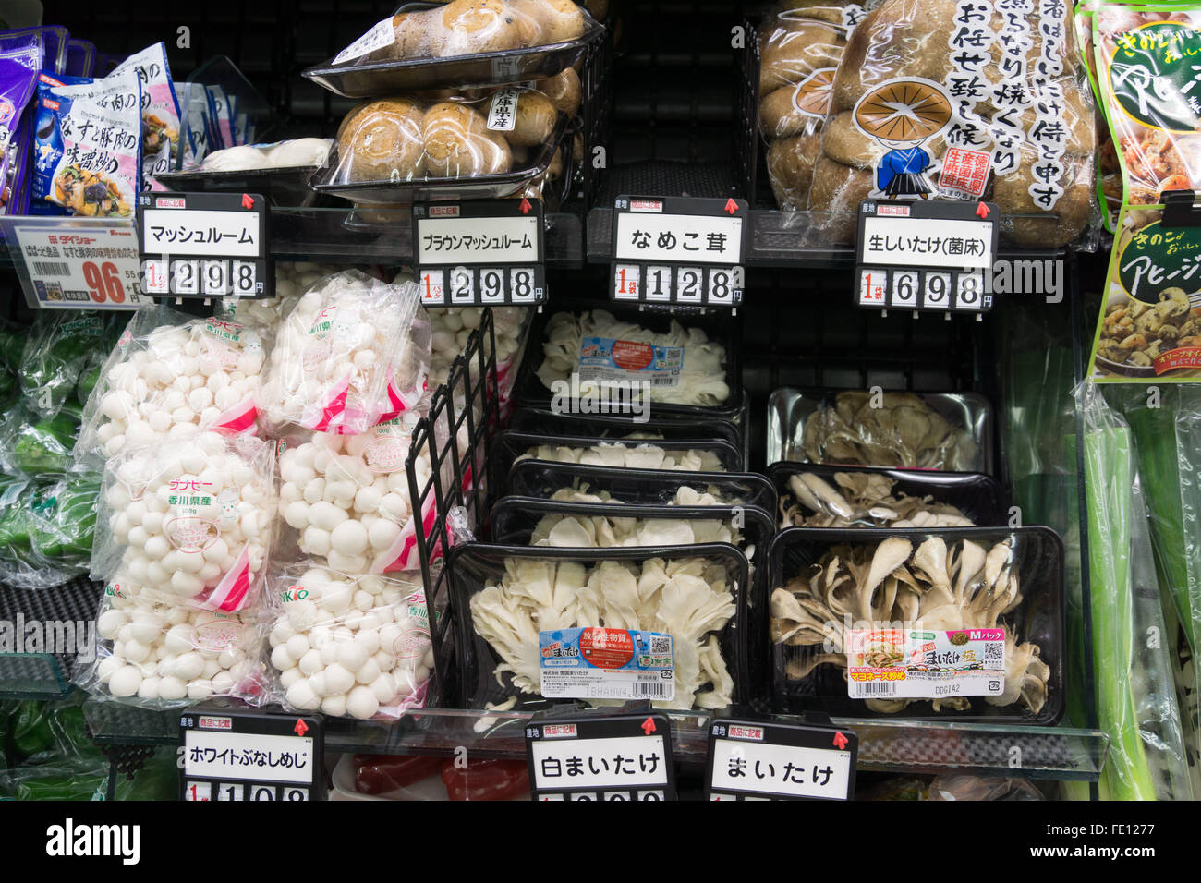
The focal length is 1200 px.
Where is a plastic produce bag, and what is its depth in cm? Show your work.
Pixel: (1127, 619)
Edge pixels: (1094, 384), (1148, 799)
Apparent size = sqrt((1148 - 1094)**2 + (799 - 384)**2) = 418 px
Actual size ~ 26.8 cm
Depth = focal length * actual size / apparent size = 1200 * 26.8 / 418 = 76.9 cm
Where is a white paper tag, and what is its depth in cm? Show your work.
Pixel: (925, 663)
Edge pixels: (848, 664), (1004, 662)
Apparent size = sqrt((1004 - 848)**2 + (664 - 662)**2) = 156 px
Actual size ~ 9.7 cm
Depth = focal length * actual size / apparent size = 1200 * 9.7 / 156 = 74.6 cm
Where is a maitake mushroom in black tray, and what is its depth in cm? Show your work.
Pixel: (911, 604)
Edge pixels: (771, 595), (1037, 647)
Apparent size = sqrt((1037 - 771)**2 + (647 - 595)**2) = 271 px
Actual size ~ 17.1 cm
Depth = focal length * actual size / apparent size = 1200 * 17.1 / 271 = 75.7 cm
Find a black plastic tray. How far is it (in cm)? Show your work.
Pixel: (1025, 618)
Edge pixels: (748, 630), (1065, 615)
Apparent size = sqrt((1065 - 748)**2 + (630 - 615)**2) = 317 px
Actual size ~ 20.1 cm
Depth = focal length * actual size / apparent size = 1200 * 20.1 / 317 = 76.1 cm
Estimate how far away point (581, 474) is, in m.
0.811
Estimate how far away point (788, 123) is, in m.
0.815
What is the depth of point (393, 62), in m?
0.731
